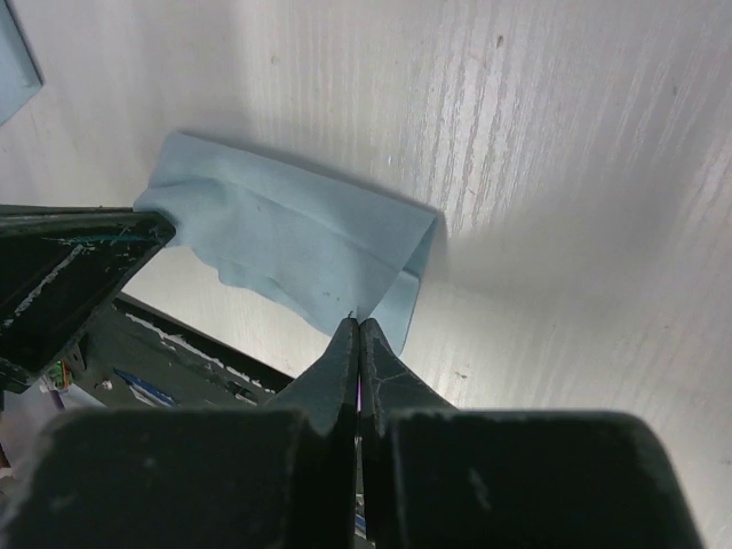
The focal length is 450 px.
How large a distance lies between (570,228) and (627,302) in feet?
0.09

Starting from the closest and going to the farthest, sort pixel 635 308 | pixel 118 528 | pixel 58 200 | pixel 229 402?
1. pixel 118 528
2. pixel 635 308
3. pixel 229 402
4. pixel 58 200

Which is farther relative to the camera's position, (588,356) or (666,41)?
(588,356)

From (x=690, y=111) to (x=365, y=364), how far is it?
10.0 cm

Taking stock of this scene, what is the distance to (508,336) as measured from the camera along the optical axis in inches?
6.20

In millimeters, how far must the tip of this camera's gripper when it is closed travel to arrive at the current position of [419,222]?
41

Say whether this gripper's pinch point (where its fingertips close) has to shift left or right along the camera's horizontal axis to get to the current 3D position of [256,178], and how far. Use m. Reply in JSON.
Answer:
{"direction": "left", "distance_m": 0.043}

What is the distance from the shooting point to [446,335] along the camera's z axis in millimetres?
172

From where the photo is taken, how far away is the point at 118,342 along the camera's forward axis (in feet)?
1.06

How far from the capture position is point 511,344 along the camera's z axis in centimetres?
15.8

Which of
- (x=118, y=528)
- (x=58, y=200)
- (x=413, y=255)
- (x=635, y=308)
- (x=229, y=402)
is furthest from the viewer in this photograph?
(x=58, y=200)

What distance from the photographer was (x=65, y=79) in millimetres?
245

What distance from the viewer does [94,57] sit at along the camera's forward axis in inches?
8.82

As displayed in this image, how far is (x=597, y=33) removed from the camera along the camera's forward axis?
11.2 centimetres

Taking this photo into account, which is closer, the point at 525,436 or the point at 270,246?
the point at 525,436

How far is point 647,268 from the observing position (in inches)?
4.94

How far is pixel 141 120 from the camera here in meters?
0.22

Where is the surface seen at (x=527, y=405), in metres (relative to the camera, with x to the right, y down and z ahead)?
(0.060, 0.048, 0.164)

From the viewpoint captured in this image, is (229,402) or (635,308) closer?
(635,308)

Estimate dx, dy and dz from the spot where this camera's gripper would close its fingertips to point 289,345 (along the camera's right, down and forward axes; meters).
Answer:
(-0.037, 0.019, 0.077)

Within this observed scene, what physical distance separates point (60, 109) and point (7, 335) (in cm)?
16.0

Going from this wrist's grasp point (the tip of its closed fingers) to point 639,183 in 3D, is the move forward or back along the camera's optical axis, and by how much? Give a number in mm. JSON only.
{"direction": "back", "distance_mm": 31}

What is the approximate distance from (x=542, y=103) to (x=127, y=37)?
190 mm

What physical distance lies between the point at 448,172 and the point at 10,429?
668 mm

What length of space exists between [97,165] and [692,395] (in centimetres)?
30.2

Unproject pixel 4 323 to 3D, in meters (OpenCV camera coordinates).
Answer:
(-0.132, 0.017, 0.161)

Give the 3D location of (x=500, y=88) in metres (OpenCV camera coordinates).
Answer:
(0.039, -0.054, 0.129)
